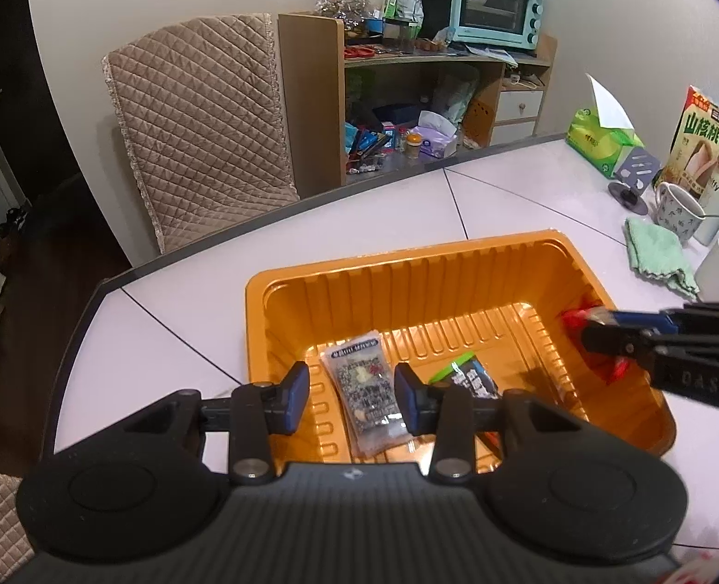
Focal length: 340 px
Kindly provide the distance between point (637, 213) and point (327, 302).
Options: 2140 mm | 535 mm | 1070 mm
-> 535 mm
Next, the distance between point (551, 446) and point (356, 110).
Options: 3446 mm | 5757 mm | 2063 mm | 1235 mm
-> 1235 mm
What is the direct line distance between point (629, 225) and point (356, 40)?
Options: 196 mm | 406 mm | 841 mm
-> 841 mm
